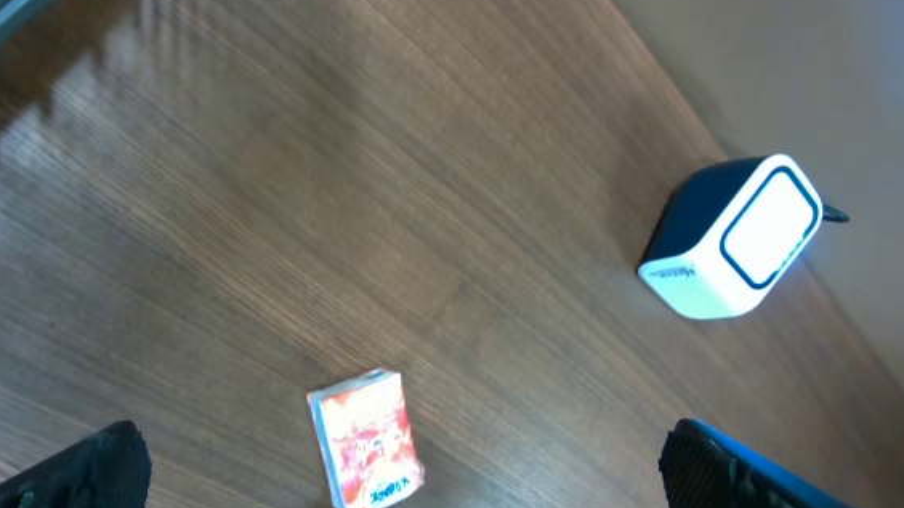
> Which vertical edge of the frame is the closest one to the white barcode scanner, right or left?
A) right
B) left
A
> Suppose the robot picks up the red packet at column 359, row 409, then the white barcode scanner. Which way does its hand move between the picks, right or left?
A) left
B) right
B
> Suppose you set the white barcode scanner and the red packet at column 359, row 409 one over the other. Which one could fully conceal the other beneath it, the red packet at column 359, row 409 or the white barcode scanner?
A) the white barcode scanner
B) the red packet
A
